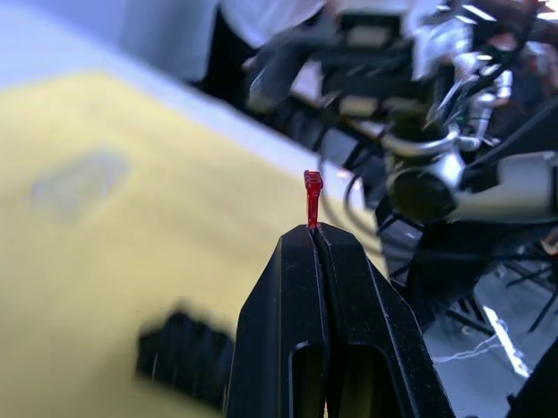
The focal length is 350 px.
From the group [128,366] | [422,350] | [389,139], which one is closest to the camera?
[422,350]

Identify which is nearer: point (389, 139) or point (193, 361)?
point (193, 361)

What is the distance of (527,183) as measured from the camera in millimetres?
322

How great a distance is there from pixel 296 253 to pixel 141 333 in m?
0.195

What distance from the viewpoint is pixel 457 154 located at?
0.338 m

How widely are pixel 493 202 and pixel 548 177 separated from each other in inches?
1.90

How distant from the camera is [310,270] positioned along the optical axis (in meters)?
0.070

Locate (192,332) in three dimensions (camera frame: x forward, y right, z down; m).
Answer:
(0.225, -0.055, 0.078)

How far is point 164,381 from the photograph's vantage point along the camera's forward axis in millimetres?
211

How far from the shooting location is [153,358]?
213 millimetres

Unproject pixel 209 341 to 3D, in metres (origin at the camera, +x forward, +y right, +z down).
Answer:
(0.224, -0.044, 0.083)

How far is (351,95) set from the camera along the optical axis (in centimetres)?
21.0

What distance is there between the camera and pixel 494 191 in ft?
1.089

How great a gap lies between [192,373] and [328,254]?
0.175m

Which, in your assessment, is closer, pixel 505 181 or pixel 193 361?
pixel 193 361

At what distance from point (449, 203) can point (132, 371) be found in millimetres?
302

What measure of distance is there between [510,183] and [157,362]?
331 mm

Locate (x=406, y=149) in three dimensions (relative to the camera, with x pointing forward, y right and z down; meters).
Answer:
(0.318, 0.114, -0.053)

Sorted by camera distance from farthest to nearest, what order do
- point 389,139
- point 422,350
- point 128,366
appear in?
point 389,139, point 128,366, point 422,350

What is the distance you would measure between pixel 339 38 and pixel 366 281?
0.169 meters

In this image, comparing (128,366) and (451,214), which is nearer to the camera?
(128,366)

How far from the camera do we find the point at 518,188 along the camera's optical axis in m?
0.325

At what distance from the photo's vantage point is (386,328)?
6.1 cm
